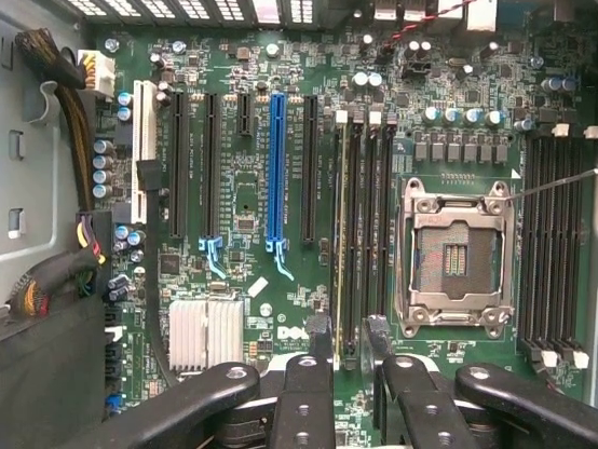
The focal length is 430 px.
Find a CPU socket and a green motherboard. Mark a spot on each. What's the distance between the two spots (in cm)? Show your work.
CPU socket: pixel (453, 239), depth ≈ 27.5 cm
Green motherboard: pixel (241, 68), depth ≈ 27.1 cm
Gap in the image plane ≈ 17.5 cm
Depth gap = 27.5 - 27.1 = 0.4 cm
Straight-line distance = sqrt(gap in the image plane^2 + depth gap^2) = sqrt(17.5^2 + 0.4^2) = 17.5 cm
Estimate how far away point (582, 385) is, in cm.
28.4
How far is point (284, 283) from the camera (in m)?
0.275
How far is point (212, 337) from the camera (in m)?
0.265
